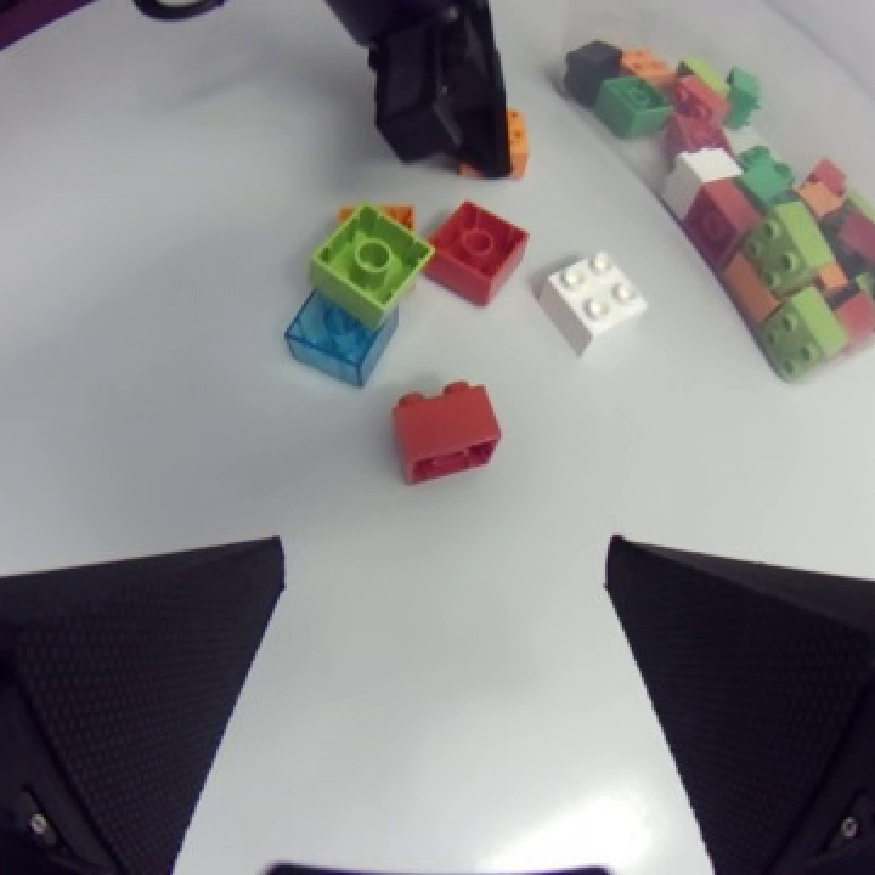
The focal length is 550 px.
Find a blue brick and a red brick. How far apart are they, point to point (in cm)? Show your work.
Blue brick: at (334, 334), depth ≈ 19.8 cm
Red brick: at (443, 426), depth ≈ 17.7 cm
Offset in the image plane ≈ 5.2 cm
Depth offset = 19.8 − 17.7 = 2.1 cm
Total distance = √(offset in the image plane² + depth offset²) = √(5.2² + 2.1²) = 5.6 cm
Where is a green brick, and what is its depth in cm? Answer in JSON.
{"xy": [370, 256], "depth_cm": 19.1}
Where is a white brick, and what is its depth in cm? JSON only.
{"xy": [594, 297], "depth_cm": 21.4}
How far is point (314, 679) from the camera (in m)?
0.171
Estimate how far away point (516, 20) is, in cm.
32.8
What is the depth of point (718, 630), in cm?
6.5
